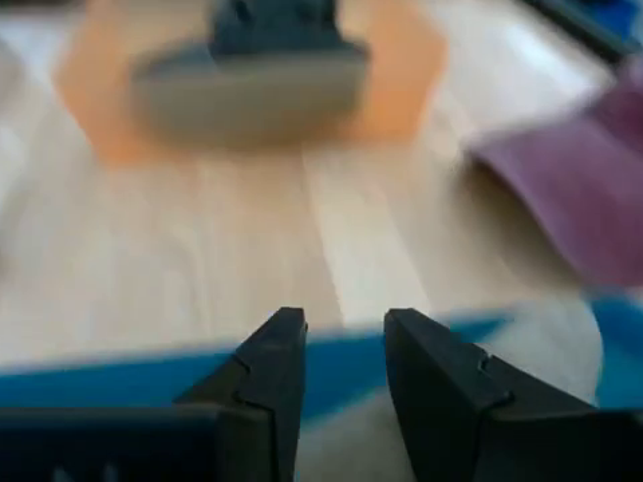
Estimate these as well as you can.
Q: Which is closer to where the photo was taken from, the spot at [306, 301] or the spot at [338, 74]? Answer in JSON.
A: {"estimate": "spot at [306, 301]"}
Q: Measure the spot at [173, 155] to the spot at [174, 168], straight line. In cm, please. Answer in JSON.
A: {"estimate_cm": 0.8}
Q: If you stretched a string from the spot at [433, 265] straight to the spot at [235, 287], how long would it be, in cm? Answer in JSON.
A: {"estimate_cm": 11.0}
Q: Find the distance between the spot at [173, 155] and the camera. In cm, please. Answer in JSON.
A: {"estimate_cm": 29.9}
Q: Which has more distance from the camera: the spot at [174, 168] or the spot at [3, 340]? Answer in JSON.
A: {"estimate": "spot at [174, 168]"}
